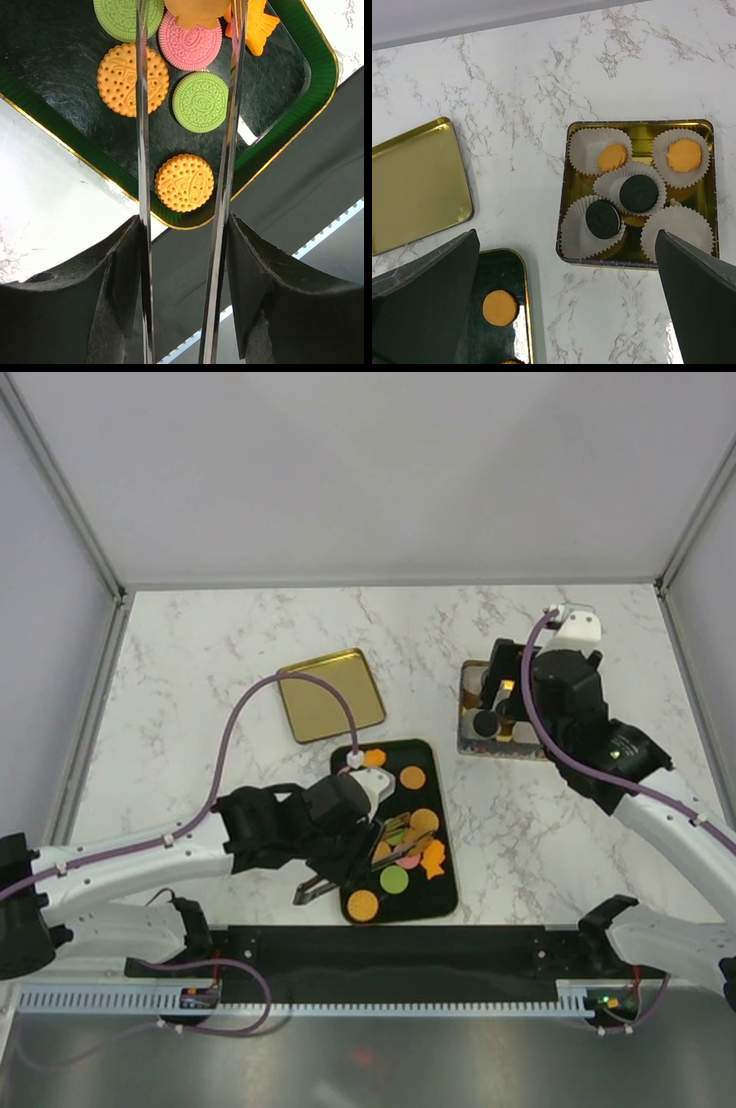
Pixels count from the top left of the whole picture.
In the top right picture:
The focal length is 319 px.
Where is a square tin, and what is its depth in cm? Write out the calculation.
Position in the image: (563, 212)
Opposite edges: (562, 196), (716, 193)
Size in pixels = sqrt((716 - 562)**2 + (196 - 193)**2) = 154 px
Actual size ~ 17.3 cm
Distance from the camera = focal length * actual size / size in pixels = 319 * 17.3 / 154 = 35.8 cm
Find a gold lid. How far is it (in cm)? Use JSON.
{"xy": [412, 185], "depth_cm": 47.7}
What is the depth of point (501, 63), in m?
0.517
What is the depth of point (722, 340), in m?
0.085
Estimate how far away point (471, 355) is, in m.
0.380
